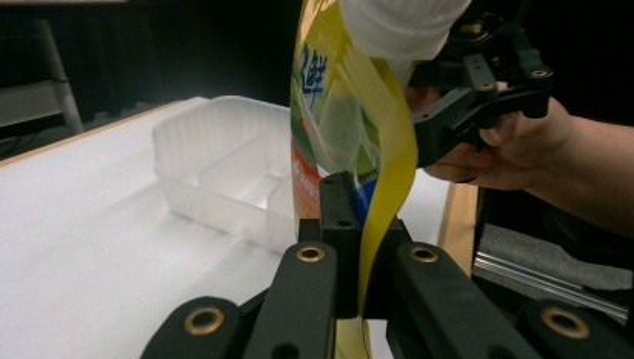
Question: nearer the camera? the container seen at column 219, row 165 or pixel column 37, row 105
Tell me briefly.
Answer: Pretty sure it's the container seen at column 219, row 165.

Question: How far does the camera sit from pixel column 60, row 127? Tell me briefly.
Answer: Looks like 156.3 centimetres.

Question: Which one is deeper in the image, pixel column 257, row 279 or pixel column 166, row 122? Tell me briefly.
Answer: Pixel column 166, row 122 is the farther one.

Question: Camera distance of pixel column 351, row 313? Tell me briefly.
Answer: Roughly 8.5 centimetres.

Question: Which would the camera see as farther away: pixel column 470, row 116 or pixel column 37, row 128? Tell me briefly.
Answer: Looks like pixel column 37, row 128.

Question: Can you measure the container seen at column 219, row 165 to pixel column 166, row 122? Tell me briefly.
Answer: They're about 6.9 centimetres apart.

